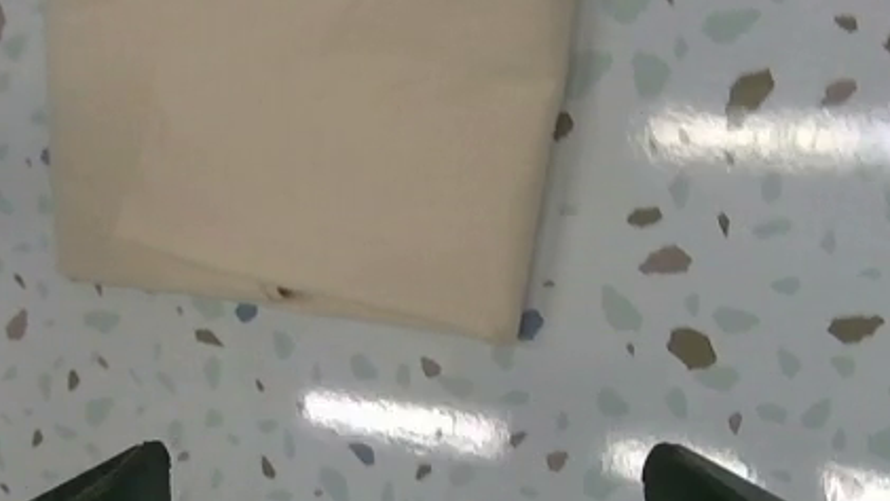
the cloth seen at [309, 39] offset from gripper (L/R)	left: 5cm
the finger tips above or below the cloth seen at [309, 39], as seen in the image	below
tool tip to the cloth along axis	28cm
